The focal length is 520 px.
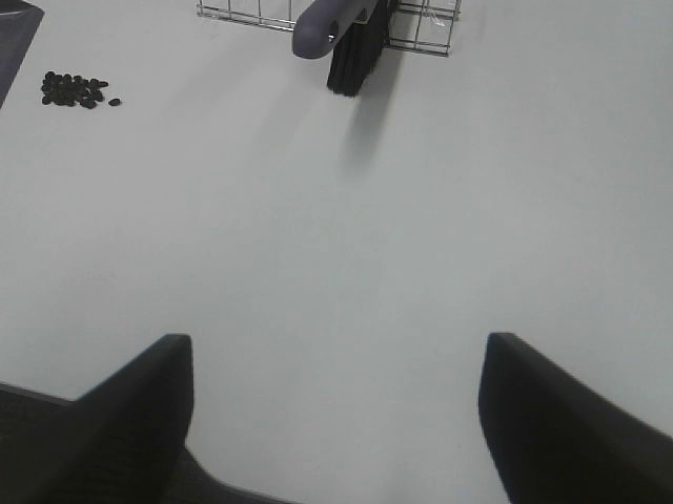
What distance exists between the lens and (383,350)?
375mm

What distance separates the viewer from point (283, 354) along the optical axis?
1.216ft

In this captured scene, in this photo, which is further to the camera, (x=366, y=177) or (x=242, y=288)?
(x=366, y=177)

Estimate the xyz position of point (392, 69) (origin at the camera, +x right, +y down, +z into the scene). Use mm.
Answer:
(60, -177, 568)

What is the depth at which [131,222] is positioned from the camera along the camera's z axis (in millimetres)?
434

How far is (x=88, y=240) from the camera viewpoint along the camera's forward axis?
0.422 m

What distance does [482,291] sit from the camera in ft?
1.333

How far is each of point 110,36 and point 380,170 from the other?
1.129 ft

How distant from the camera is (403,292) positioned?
40.3 centimetres

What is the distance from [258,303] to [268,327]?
21 millimetres

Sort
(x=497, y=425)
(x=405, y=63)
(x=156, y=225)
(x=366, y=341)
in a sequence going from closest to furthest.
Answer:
(x=497, y=425) < (x=366, y=341) < (x=156, y=225) < (x=405, y=63)

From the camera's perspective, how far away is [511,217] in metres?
0.450

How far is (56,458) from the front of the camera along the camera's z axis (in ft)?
0.231

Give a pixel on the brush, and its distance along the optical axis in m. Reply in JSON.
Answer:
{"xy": [342, 32], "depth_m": 0.395}

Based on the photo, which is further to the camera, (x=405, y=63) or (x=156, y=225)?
(x=405, y=63)

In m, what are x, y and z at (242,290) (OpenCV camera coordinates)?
(-0.072, 0.043, 0.400)

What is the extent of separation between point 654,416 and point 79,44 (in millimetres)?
625

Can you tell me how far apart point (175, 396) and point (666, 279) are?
428 millimetres
